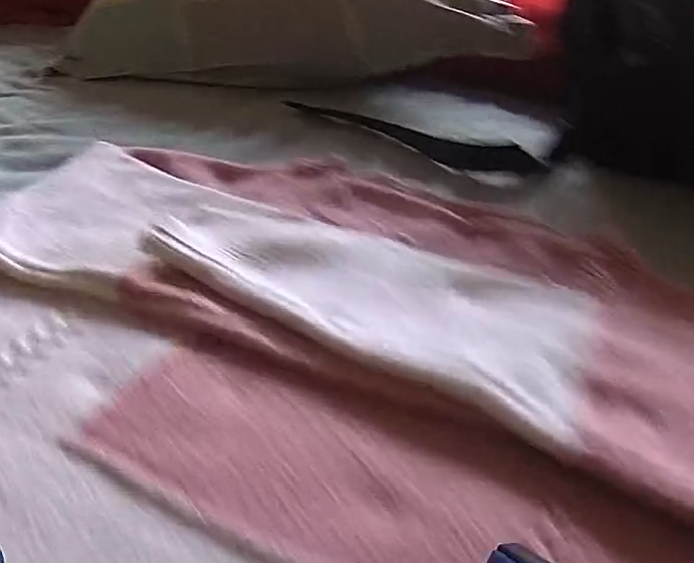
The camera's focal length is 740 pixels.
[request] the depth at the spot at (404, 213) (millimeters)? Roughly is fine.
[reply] 447
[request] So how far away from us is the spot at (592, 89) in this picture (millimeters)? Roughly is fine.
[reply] 524
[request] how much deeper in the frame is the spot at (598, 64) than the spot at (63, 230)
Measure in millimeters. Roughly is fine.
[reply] 120
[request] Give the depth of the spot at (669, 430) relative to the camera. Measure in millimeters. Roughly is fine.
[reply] 277
